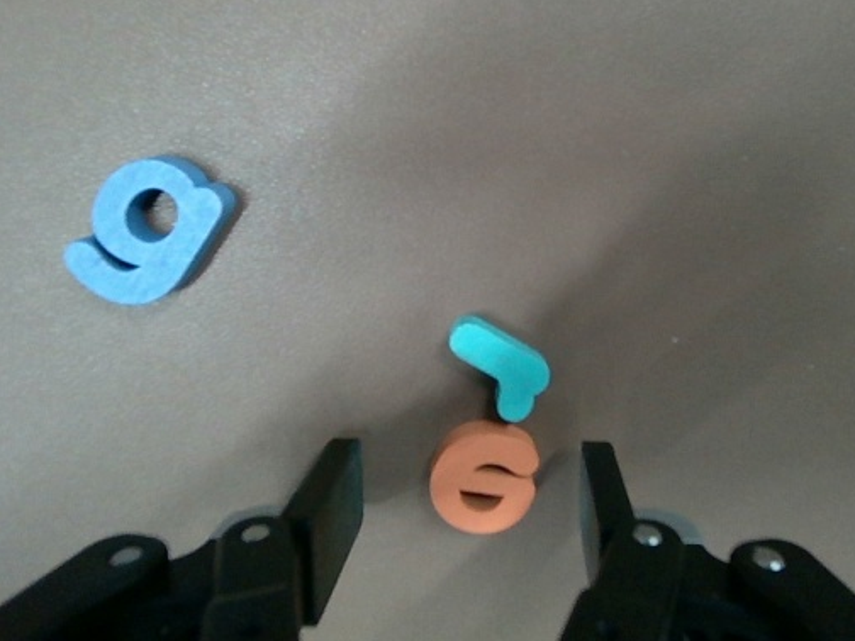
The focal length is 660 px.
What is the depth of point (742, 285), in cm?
16.3
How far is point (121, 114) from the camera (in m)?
0.144
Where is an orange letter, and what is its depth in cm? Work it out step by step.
Pixel: (486, 463)
Opposite edges: (476, 533), (492, 423)
Size in the image = sqrt((492 - 476)^2 + (533 - 423)^2) = 111 px
Real size: about 2.8 cm
Depth = focal length * real size / size in the image = 660 * 2.8 / 111 = 16.6 cm
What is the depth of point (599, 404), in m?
0.164
